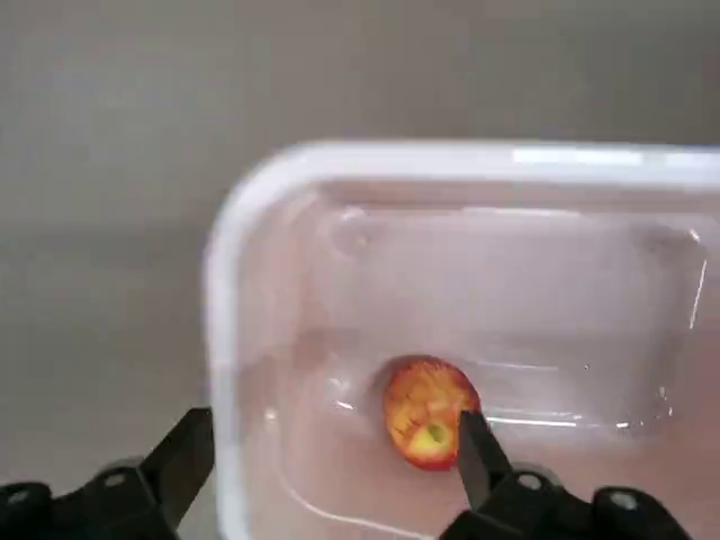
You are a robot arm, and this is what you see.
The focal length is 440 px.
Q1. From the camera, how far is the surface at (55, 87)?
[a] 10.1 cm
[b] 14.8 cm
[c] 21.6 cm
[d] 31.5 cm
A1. [d]

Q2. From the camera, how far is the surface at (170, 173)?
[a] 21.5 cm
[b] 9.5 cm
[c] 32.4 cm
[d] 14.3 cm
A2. [c]

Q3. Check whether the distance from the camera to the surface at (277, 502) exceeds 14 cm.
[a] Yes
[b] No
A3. [a]

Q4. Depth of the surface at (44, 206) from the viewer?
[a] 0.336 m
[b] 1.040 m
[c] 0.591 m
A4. [a]

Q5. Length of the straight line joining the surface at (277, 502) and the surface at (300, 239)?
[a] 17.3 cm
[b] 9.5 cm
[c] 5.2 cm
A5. [a]

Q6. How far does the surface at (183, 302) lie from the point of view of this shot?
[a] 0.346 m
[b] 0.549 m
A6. [a]

